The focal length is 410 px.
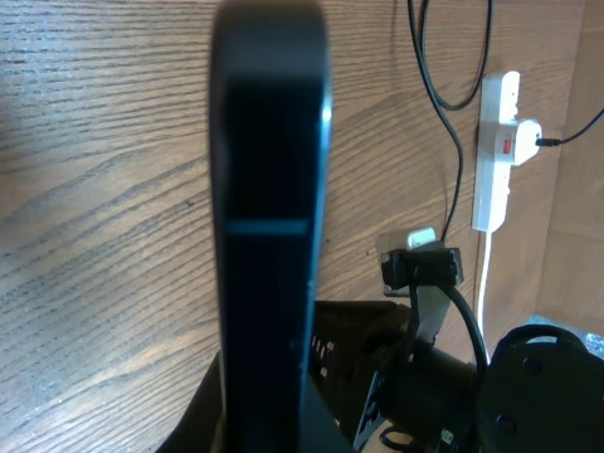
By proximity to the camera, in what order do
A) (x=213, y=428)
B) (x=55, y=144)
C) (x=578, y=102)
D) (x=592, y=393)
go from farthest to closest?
(x=578, y=102), (x=55, y=144), (x=592, y=393), (x=213, y=428)

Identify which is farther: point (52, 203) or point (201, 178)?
point (201, 178)

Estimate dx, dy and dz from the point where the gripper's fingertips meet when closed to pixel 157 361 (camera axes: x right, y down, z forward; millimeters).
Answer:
(-83, 53, 159)

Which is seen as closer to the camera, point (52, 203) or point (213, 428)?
point (213, 428)

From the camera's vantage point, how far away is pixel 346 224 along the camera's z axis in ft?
1.217

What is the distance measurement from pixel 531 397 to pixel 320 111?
0.576 ft

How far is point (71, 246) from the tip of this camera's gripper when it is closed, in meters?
0.154

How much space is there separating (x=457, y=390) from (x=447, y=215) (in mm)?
321

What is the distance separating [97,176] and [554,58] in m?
0.752

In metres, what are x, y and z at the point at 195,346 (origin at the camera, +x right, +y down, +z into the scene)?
(-0.073, 0.082, 0.274)

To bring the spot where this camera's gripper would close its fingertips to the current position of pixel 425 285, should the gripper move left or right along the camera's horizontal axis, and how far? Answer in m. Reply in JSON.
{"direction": "right", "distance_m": 0.081}

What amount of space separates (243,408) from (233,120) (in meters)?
0.043

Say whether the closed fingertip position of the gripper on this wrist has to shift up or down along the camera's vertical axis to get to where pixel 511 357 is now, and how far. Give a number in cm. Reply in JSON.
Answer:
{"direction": "down", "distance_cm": 2.2}

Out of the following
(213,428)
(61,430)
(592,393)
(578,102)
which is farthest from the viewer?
(578,102)

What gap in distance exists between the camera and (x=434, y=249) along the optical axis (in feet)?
0.815

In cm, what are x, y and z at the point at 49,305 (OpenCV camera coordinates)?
(-12.9, 4.0, 19.8)

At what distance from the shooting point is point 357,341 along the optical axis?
25.1cm

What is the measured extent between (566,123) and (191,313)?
2.786 feet

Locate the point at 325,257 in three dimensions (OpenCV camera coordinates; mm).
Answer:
(19, 27, 359)

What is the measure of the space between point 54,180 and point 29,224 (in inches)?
0.95

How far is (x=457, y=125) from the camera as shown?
49.0cm

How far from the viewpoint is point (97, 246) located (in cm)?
21.1

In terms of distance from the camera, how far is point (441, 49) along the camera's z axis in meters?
0.428

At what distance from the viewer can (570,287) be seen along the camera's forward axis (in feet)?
2.981

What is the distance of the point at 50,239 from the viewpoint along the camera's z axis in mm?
193

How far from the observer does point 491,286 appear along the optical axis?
2.302ft
